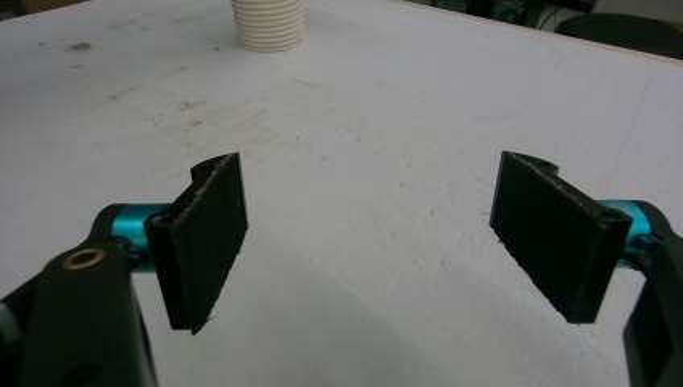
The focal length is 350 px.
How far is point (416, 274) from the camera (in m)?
0.171
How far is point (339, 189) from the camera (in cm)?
21.4
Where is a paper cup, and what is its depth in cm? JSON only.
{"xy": [269, 20], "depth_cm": 34.4}
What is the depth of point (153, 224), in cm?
7.0
